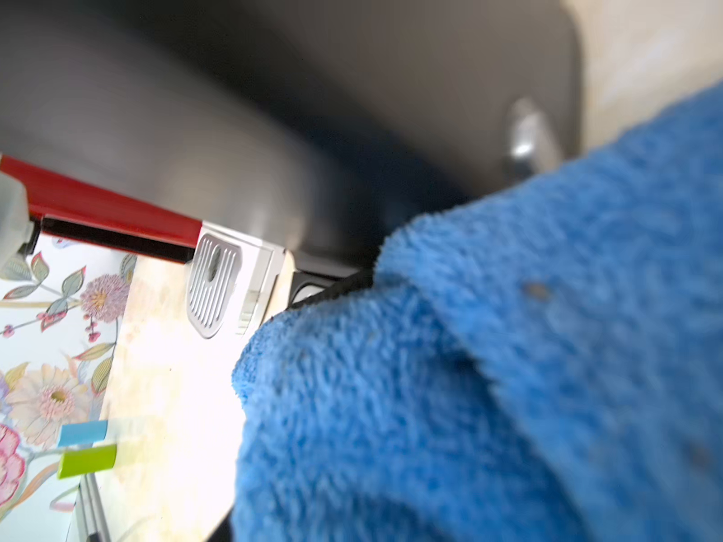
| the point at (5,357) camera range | 49.8 cm |
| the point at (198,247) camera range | 27.8 cm |
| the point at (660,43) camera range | 8.7 cm |
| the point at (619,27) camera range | 9.4 cm |
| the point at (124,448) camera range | 40.9 cm |
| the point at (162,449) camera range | 31.5 cm |
